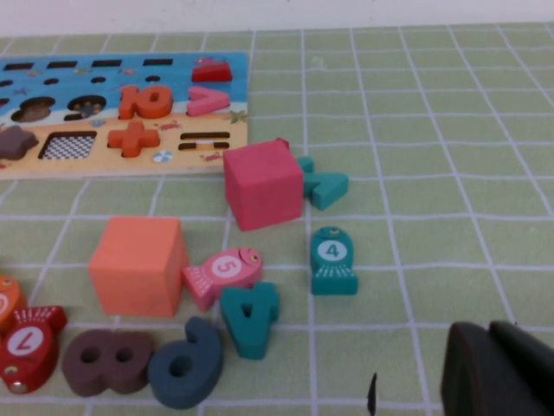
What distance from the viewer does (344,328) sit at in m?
0.261

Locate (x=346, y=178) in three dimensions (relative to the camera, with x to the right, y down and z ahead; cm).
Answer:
(4.8, -2.3, 33.0)

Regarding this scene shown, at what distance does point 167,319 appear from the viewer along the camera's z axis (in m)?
0.271

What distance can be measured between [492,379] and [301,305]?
0.187 m

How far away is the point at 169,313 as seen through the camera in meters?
0.268

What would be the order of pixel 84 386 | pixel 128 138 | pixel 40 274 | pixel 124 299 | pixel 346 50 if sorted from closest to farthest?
pixel 84 386, pixel 124 299, pixel 40 274, pixel 128 138, pixel 346 50

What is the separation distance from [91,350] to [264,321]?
0.269 ft

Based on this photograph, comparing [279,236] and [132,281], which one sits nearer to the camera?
[132,281]

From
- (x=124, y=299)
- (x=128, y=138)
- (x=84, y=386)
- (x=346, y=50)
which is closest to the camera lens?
(x=84, y=386)

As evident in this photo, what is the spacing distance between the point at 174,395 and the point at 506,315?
0.167 m

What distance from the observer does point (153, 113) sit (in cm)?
40.8

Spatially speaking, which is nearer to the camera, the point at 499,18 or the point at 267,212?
the point at 267,212

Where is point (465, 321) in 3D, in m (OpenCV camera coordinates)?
(0.097, 0.053, 0.262)

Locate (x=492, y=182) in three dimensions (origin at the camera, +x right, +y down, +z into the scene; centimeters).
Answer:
(14.5, -2.1, 34.4)

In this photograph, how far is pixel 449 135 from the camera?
383 mm

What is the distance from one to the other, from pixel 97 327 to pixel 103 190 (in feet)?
0.365

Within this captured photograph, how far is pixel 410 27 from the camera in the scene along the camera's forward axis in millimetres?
521

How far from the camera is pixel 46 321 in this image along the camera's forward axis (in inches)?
10.23

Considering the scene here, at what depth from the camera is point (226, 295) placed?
0.865 feet

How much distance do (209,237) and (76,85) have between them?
0.229m

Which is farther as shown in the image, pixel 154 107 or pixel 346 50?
pixel 346 50

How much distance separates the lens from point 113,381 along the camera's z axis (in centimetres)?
23.3

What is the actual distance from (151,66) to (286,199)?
0.244m
